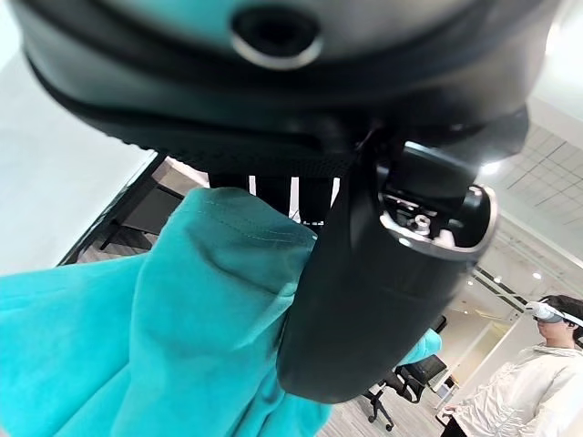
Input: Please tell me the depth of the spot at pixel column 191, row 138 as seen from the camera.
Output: 6.1 cm.
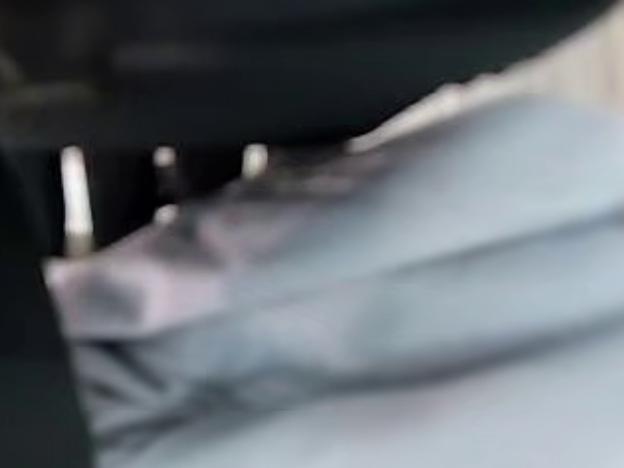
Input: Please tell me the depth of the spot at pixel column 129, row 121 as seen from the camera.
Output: 8.2 cm.
